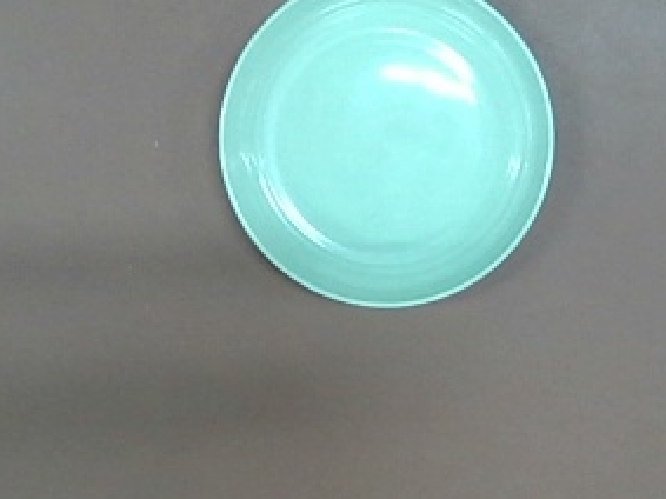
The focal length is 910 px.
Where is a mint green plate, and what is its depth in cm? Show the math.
Pixel: (384, 109)
Edge pixels: (220, 138), (551, 138)
Apparent span = 551 − 220 = 331 px
True span ≈ 19.7 cm
Distance = focal length × true span ÷ apparent span = 910 × 19.7 ÷ 331 = 54.2 cm
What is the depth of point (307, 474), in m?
0.599
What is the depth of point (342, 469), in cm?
59.8
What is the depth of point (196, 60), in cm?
55.7
